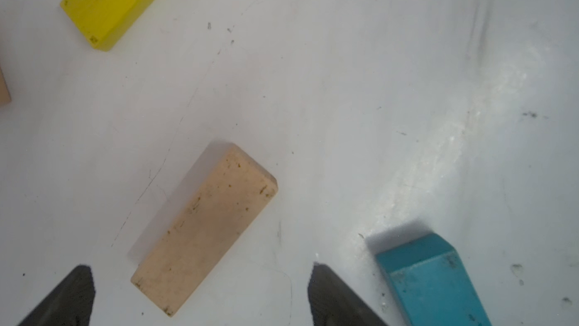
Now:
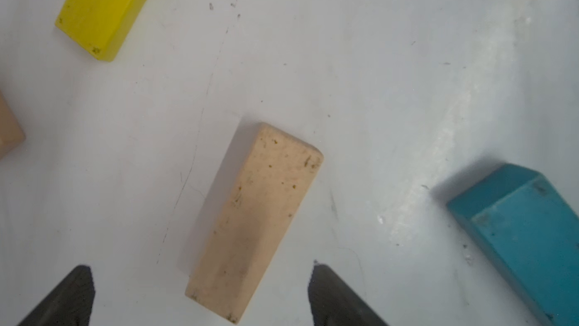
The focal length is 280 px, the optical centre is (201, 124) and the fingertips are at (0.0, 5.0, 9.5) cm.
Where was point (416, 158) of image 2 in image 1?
[359, 209]
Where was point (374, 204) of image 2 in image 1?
[315, 240]
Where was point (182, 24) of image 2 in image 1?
[180, 35]
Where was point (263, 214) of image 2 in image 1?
[215, 226]
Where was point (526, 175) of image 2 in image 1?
[443, 247]
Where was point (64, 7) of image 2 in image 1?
out of view
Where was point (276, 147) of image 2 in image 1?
[238, 170]
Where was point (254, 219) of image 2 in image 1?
[206, 229]
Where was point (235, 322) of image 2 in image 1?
[171, 315]
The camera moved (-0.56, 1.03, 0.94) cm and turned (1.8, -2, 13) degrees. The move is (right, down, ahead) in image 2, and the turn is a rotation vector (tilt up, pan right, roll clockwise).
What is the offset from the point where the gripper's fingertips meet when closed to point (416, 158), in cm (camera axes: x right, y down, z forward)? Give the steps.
Match in image 1: (359, 209)
Lens distortion: small
Without the rotation = (359, 209) rotated by (-1.8, 2, -13) degrees = (390, 180)
Disparity in x = 390 - 416 = -26 px
Pixels from centre = 390 - 201 = 189 px
Depth = (focal length * move right - pixels from centre * move ahead) / disparity = (280 * (-0.56) - 189 * 0.94) / (-26) = (-156.8 - 177.66) / (-26) = -334.46 / (-26) = 12.9 cm
Right of the camera = (x - centre x) * depth / focal length = (416 - 201) * 12.9 / 280 = 9.9 cm
Down from the camera = (y - centre y) * depth / focal length = (158 - 124) * 12.9 / 280 = 1.6 cm
Offset = (right, down, depth) - fingertips = (9.9, 1.6, 12.9) - (0.0, 5.0, 9.5) = (9.9, -3.4, 3.4) cm
Would closing now pinch that exact spot? no
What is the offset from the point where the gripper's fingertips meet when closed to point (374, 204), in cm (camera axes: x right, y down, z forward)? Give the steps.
Match in image 1: (315, 240)
Lens distortion: small, but non-square pixels can throw off triangulation
Estimated depth: about 12.9 cm
Right of the camera: about 8.0 cm
Down from the camera: about 3.4 cm
Offset = (right, down, depth) - fingertips = (8.0, 3.4, 12.9) - (0.0, 5.0, 9.5) = (8.0, -1.6, 3.4) cm
Would closing now pinch that exact spot? no
